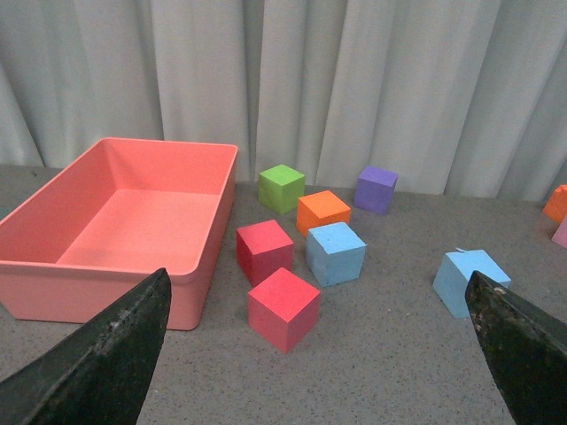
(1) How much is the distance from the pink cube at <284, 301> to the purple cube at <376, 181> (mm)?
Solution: about 333 mm
